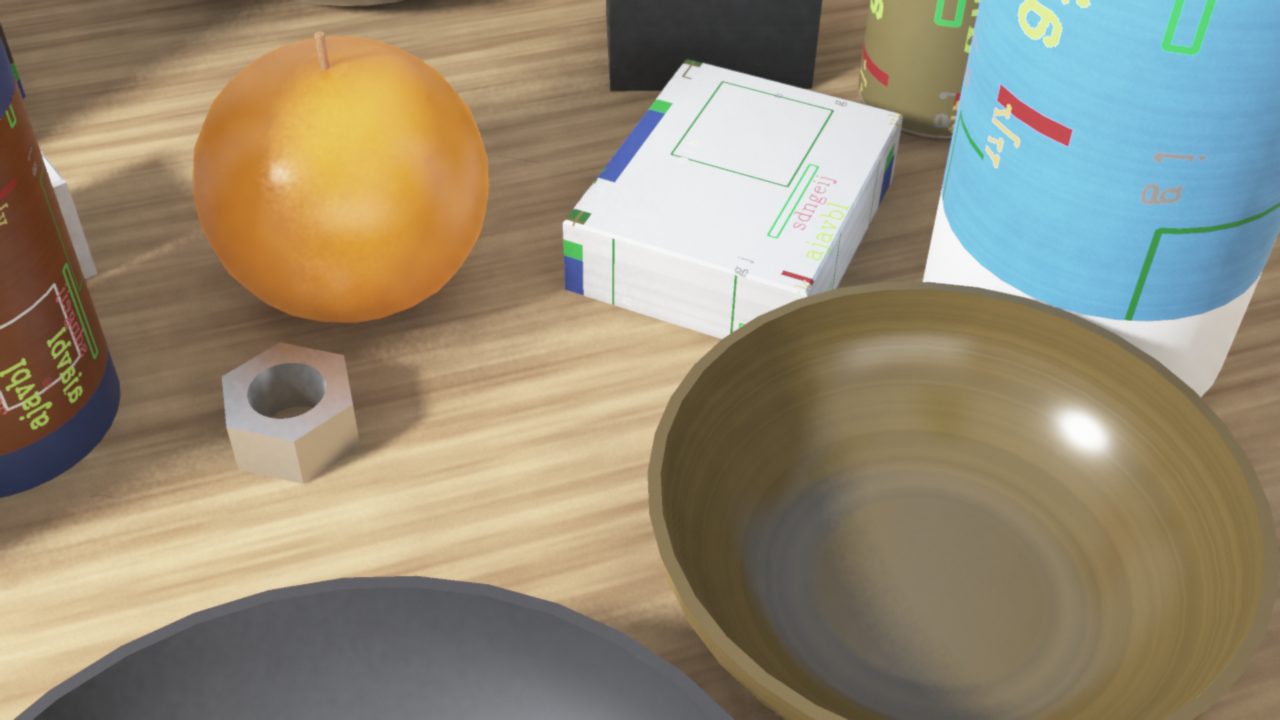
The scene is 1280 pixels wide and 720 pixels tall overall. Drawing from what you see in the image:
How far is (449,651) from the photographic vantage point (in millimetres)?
309

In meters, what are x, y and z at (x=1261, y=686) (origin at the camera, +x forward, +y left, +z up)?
(0.340, -0.145, -0.076)

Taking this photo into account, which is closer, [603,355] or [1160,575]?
[1160,575]

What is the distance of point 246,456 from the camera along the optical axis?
0.38 m

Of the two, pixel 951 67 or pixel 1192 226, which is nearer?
pixel 1192 226

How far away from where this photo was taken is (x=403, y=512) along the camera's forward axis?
0.37 m

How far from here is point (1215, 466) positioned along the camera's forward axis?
341 mm

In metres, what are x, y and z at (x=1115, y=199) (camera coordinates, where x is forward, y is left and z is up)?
(0.344, -0.113, 0.038)

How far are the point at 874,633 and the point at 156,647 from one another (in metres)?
0.16

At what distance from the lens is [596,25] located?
1.758 ft

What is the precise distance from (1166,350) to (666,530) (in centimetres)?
15.0

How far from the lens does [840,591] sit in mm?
352

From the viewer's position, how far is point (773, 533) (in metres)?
0.36

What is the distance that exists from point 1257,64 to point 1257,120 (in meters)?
0.02

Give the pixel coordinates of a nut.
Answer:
(283, 390)

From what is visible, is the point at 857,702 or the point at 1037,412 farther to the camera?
the point at 1037,412

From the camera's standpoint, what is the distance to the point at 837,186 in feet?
1.40

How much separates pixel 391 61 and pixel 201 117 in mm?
131
